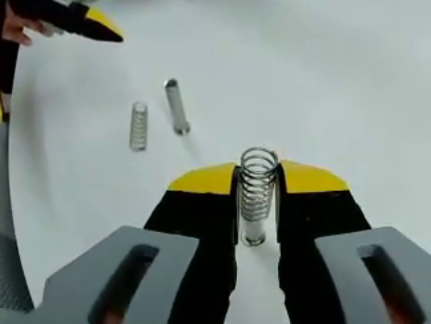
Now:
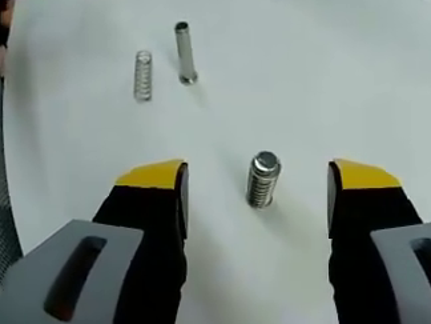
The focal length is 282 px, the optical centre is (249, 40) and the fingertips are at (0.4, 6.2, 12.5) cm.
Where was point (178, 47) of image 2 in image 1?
[170, 102]
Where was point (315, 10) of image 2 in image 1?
[310, 56]
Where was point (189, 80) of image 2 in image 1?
[182, 132]
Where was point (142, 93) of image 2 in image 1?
[138, 143]
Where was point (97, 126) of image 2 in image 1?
[97, 172]
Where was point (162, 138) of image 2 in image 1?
[156, 184]
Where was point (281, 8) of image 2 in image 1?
[276, 56]
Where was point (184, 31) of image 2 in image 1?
[174, 88]
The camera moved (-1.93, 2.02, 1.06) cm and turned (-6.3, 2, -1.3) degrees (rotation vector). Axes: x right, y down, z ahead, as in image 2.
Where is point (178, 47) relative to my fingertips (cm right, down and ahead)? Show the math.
In image 1: (170, 102)
Lens distortion: too large to triangulate
Estimated depth ≈ 22.4 cm
Right of the camera = (x - centre x) · depth / focal length = (178 - 249) · 22.4 / 282 = -5.6 cm
Down from the camera = (y - centre y) · depth / focal length = (47 - 40) · 22.4 / 282 = 0.6 cm
Offset = (right, down, depth) - fingertips = (-5.6, 0.6, 22.4) - (0.4, 6.2, 12.5) = (-6.0, -5.6, 9.9) cm
Between the fingers? no
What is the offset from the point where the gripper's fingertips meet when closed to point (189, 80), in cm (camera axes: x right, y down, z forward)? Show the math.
In image 1: (182, 132)
Lens distortion: too large to triangulate
Estimated depth ≈ 24.6 cm
Right of the camera = (x - centre x) · depth / focal length = (189 - 249) · 24.6 / 282 = -5.2 cm
Down from the camera = (y - centre y) · depth / focal length = (80 - 40) · 24.6 / 282 = 3.5 cm
Offset = (right, down, depth) - fingertips = (-5.2, 3.5, 24.6) - (0.4, 6.2, 12.5) = (-5.6, -2.7, 12.1) cm
Between the fingers? no
